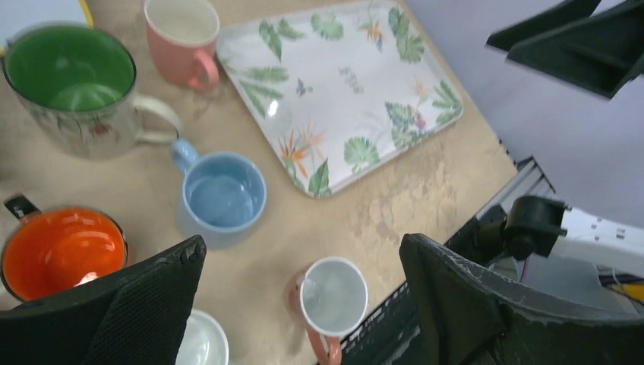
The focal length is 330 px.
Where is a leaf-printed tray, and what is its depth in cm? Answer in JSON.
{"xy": [339, 77], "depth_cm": 58.1}
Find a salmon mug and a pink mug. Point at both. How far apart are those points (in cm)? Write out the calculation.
Salmon mug: at (325, 289), depth: about 42.8 cm
Pink mug: at (181, 20), depth: about 41.3 cm
Difference in the image plane: about 39.2 cm
Depth difference = 42.8 - 41.3 = 1.5 cm
Straight-line distance = sqrt(difference in the image plane^2 + depth difference^2) = sqrt(39.2^2 + 1.5^2) = 39.2 cm
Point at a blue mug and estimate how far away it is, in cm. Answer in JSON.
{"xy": [222, 201], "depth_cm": 42.4}
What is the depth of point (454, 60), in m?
0.778
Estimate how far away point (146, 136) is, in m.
0.397
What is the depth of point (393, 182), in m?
0.566
